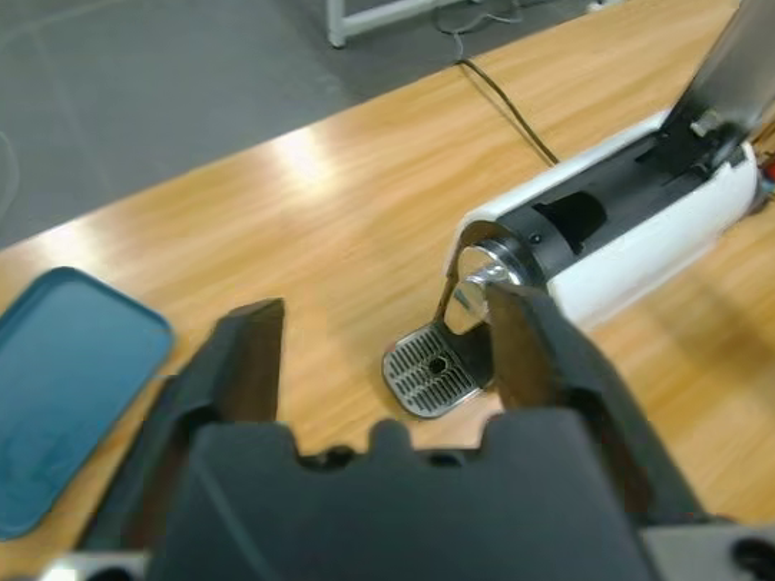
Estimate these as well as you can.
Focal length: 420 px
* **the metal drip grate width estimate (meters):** 0.07
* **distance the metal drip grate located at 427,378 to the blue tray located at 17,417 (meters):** 0.39
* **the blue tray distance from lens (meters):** 0.40
